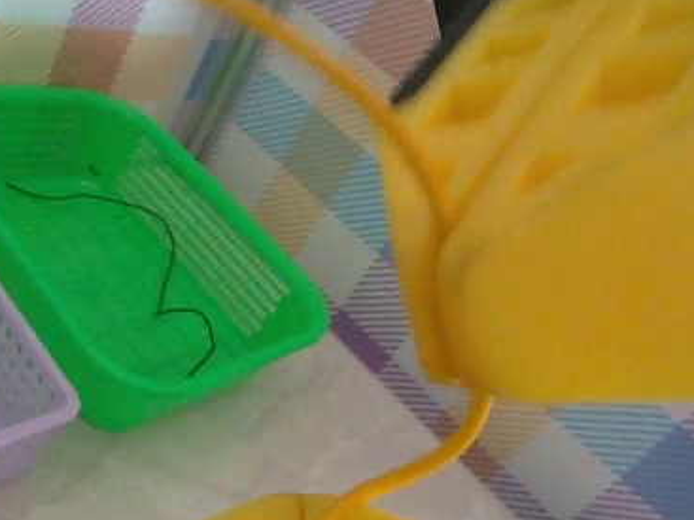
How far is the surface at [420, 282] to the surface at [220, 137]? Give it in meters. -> around 0.935 meters
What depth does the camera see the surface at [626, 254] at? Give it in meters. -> around 0.063 meters
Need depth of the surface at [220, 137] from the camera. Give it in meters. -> around 0.973 meters
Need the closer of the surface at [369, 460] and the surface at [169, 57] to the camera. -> the surface at [369, 460]
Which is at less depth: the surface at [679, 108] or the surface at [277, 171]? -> the surface at [679, 108]
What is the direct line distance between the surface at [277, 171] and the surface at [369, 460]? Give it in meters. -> around 0.394 meters
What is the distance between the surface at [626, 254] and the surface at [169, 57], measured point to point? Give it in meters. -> around 0.851 meters
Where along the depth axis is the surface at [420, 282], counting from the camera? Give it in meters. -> around 0.069 meters
